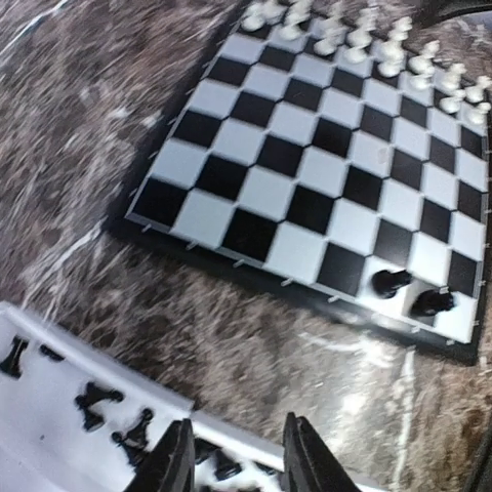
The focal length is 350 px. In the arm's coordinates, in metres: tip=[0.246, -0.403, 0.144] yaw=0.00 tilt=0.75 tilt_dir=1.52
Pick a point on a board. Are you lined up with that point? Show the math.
Board: pixel (297, 173)
Going straight down, the gripper lands at: (228, 396)
Offset right in the image ≈ 0.048 m
Offset up in the image ≈ 0.145 m
Image right, in the arm's axes = (cos(yaw), sin(yaw)) = (cos(0.00), sin(0.00)) = (1.000, 0.000)
Image up, in the arm's axes = (-sin(yaw), cos(yaw)) = (0.000, 1.000)
Move = offset right × image right + offset up × image up = 0.048 × (1.000, 0.000) + 0.145 × (0.000, 1.000) = (0.048, 0.145) m
Target = tip + move = (0.246, -0.403) + (0.048, 0.145) = (0.294, -0.258) m
Length of the move = √(0.048² + 0.145²) = 0.153 m
Lined up (within 0.02 m)? 0.153 ≥ 0.02, so no
